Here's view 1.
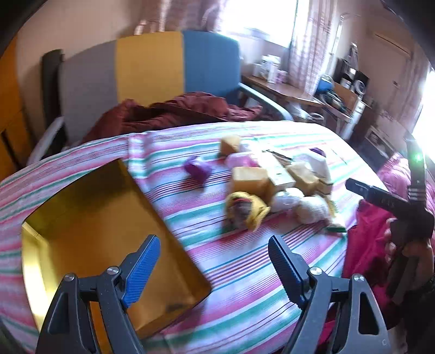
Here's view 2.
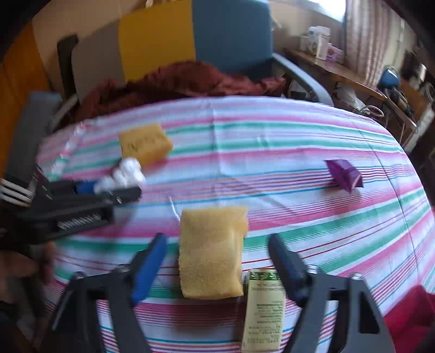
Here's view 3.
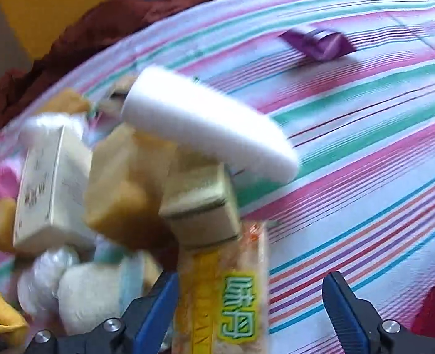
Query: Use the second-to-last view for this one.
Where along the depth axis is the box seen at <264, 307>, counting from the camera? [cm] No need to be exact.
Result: About 10 cm.
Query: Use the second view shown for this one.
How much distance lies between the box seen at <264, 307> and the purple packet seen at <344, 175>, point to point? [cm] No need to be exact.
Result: Looks like 18 cm.
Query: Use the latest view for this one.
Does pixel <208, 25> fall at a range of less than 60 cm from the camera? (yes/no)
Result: Yes.
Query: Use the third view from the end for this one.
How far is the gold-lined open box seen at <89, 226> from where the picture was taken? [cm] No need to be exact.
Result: Somewhere near 24 cm.
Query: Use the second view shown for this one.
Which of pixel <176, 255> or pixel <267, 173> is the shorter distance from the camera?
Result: It's pixel <176, 255>.
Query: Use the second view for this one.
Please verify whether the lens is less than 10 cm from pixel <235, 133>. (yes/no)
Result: No.
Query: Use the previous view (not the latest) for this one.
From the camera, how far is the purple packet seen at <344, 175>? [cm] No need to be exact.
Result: 16 cm or so.
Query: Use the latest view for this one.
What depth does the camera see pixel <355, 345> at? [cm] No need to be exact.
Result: Its depth is about 6 cm.
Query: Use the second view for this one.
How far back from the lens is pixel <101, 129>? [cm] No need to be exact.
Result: Somewhere near 28 cm.
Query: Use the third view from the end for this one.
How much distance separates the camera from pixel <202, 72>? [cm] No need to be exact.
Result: Estimated at 79 cm.
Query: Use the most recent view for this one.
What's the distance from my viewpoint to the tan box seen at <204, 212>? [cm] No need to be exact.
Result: About 12 cm.
